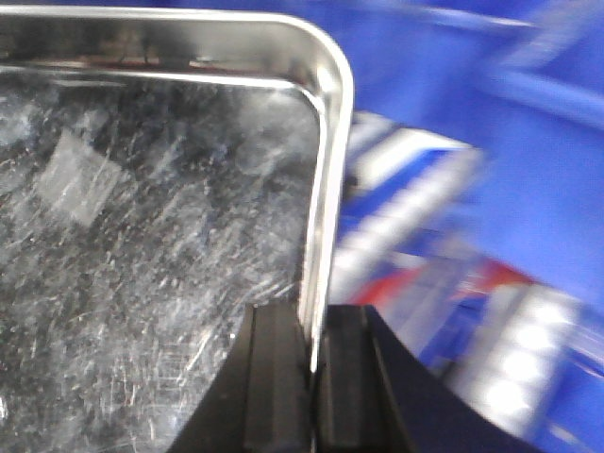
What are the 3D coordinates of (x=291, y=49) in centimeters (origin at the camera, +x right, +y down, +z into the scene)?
(-0.4, -6.1, 17.4)

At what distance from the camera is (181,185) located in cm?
18.4

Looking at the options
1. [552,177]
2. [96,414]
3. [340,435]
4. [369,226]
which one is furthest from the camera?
[369,226]

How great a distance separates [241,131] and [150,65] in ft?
0.166

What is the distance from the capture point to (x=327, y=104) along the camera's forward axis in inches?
7.06

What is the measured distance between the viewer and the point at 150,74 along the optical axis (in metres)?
0.198

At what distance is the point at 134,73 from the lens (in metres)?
0.200

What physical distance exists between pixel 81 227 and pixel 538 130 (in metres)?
0.319

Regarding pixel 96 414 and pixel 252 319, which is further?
pixel 96 414

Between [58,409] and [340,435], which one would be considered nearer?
[340,435]

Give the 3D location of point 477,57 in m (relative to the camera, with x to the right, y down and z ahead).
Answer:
(0.185, -0.164, 0.497)

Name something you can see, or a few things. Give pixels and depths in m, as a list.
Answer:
- tray (142, 217): 0.183 m

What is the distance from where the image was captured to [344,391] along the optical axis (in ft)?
0.292

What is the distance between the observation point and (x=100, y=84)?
20.2 centimetres

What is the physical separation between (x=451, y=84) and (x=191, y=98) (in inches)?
16.98

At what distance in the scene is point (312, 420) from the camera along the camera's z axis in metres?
0.086

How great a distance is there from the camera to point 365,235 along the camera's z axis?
0.485 meters

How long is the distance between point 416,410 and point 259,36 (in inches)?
5.65
